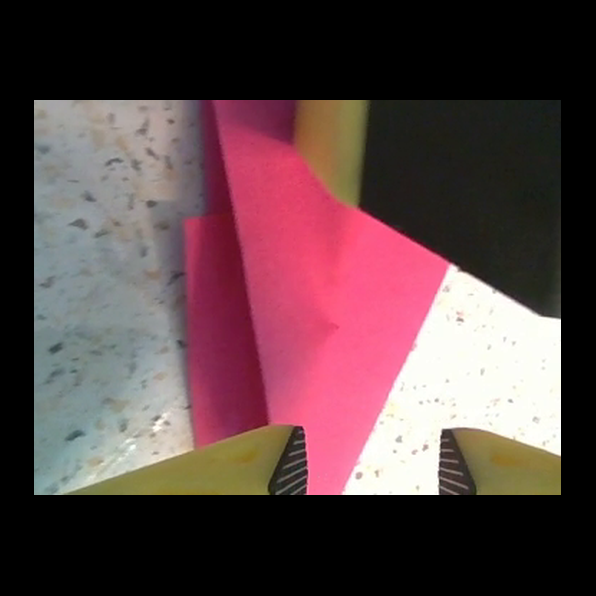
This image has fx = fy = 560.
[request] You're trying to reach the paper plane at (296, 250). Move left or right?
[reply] Left.
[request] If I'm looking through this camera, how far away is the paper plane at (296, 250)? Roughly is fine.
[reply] Approx. 13 centimetres.
